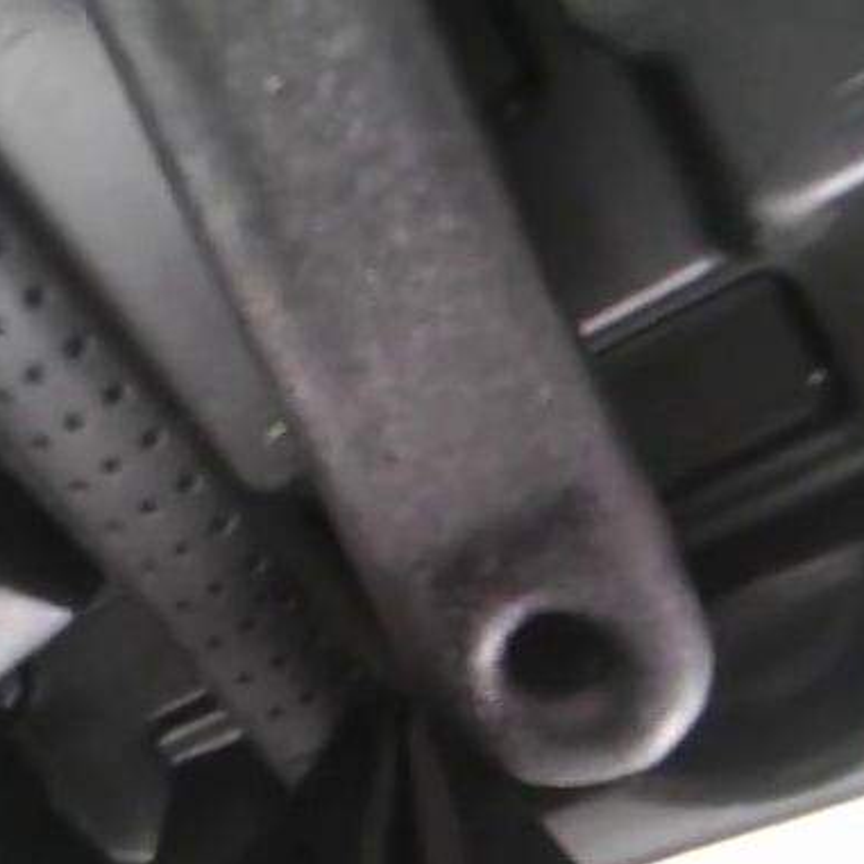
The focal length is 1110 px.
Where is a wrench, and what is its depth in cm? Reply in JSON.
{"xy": [524, 545], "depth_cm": 9.3}
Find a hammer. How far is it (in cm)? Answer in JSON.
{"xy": [80, 454], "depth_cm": 11.2}
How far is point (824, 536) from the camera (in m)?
0.119
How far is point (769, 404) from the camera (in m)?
0.120
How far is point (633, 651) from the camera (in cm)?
9.7
